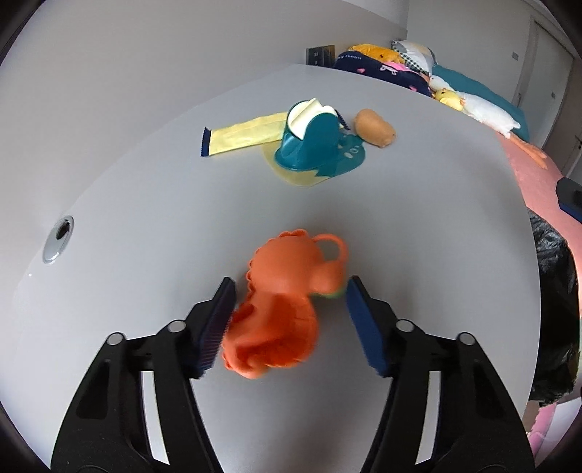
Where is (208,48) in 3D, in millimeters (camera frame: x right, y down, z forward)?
(-130, -283, 241)

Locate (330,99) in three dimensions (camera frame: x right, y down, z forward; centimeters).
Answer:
(5.6, -19.5, 28.5)

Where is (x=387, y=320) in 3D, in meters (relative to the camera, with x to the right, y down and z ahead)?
(0.037, 0.034, 0.077)

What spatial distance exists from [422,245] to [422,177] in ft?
0.27

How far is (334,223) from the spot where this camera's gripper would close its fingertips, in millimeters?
54

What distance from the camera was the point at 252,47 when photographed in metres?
0.31

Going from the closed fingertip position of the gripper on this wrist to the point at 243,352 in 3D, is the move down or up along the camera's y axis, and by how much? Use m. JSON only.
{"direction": "down", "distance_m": 0.018}

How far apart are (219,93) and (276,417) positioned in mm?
419

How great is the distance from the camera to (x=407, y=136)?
0.23 m

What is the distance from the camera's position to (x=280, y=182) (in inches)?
6.92

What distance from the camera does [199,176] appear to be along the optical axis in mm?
183

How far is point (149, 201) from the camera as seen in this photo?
0.552 feet

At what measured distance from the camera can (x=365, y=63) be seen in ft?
1.50

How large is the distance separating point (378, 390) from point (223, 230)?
13.8cm

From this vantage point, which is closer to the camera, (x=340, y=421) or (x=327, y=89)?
(x=340, y=421)

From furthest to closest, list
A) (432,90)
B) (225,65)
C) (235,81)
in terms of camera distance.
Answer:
(432,90)
(235,81)
(225,65)

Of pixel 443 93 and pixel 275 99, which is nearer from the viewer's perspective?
pixel 275 99

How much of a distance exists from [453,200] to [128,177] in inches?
12.96

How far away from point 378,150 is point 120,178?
0.28 m

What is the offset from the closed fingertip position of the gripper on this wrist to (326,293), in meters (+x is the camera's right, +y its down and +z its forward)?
(0.015, -0.008, -0.036)

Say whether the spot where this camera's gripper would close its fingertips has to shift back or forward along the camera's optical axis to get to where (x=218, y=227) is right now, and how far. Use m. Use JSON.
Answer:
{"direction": "forward", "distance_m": 0.020}

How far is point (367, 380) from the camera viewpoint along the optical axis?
0.304ft

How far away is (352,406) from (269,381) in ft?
0.15

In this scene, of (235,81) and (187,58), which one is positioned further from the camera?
(235,81)

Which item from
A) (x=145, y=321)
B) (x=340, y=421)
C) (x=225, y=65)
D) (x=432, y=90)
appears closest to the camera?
(x=340, y=421)

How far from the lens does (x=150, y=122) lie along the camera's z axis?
0.24m

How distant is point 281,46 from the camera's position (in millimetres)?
366
